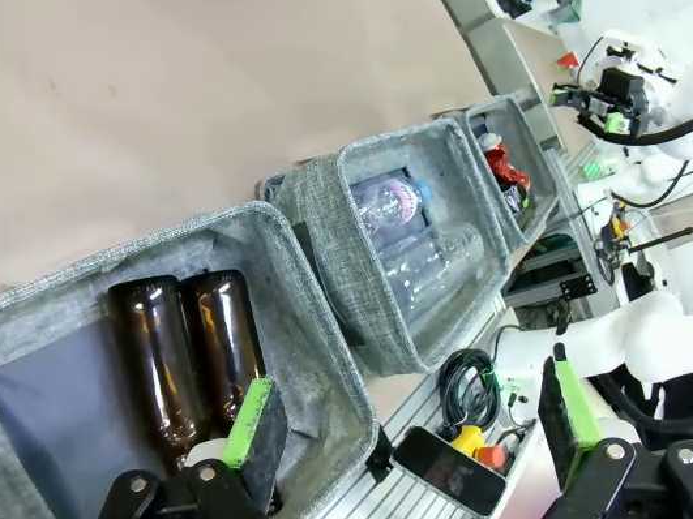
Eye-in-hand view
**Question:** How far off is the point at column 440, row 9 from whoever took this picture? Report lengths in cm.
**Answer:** 94.0

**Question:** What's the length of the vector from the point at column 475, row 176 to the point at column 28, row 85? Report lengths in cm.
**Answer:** 52.3

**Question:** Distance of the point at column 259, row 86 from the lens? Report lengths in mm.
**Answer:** 495

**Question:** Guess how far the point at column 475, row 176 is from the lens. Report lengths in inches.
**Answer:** 23.7

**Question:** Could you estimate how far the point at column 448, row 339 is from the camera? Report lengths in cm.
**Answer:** 47.2

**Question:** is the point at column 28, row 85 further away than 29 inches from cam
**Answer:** No.

